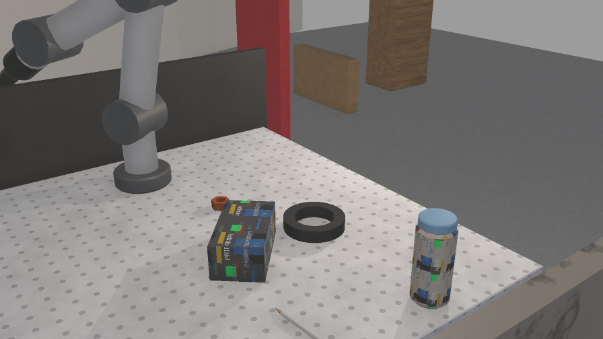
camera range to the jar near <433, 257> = 82.0 cm
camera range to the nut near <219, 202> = 114.1 cm
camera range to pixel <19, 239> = 104.7 cm
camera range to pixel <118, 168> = 125.0 cm
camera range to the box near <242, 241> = 91.5 cm
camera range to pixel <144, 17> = 107.1 cm
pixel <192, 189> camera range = 123.5 cm
